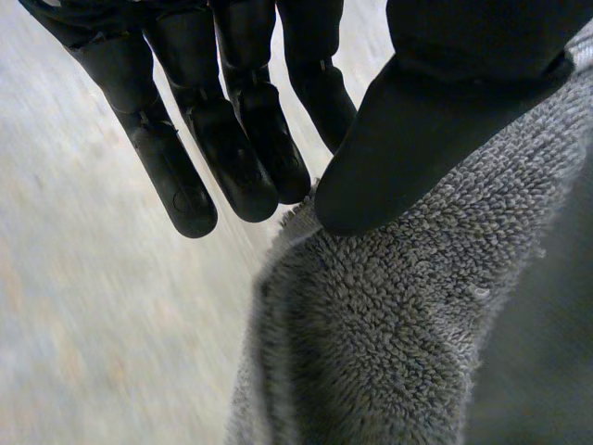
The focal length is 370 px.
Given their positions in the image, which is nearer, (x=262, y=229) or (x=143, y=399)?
(x=143, y=399)

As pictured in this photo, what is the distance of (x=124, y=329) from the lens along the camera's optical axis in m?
0.554

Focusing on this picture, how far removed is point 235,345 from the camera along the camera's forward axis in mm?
583

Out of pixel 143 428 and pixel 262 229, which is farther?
pixel 262 229

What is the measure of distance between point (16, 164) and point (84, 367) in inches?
13.51

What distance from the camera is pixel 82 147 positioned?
0.614m

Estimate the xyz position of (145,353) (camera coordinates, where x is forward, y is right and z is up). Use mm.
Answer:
(550, -232, -195)

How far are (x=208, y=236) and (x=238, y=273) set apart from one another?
8.2 centimetres

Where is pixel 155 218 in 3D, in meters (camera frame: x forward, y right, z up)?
(0.610, -0.239, 0.012)

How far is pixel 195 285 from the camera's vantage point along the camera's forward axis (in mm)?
597

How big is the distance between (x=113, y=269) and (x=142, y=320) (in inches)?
3.69

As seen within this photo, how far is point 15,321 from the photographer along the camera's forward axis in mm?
526

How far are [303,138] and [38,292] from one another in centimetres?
51.7

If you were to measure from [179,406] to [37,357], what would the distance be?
21.4cm

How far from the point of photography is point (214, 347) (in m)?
0.575

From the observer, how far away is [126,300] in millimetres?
567

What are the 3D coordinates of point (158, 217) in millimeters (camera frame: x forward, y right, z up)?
(611, -233, 14)

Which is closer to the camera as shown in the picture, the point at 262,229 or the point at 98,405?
the point at 98,405

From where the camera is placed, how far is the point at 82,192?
0.594 metres

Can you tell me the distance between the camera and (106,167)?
24.18 inches

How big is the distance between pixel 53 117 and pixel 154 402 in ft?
1.638
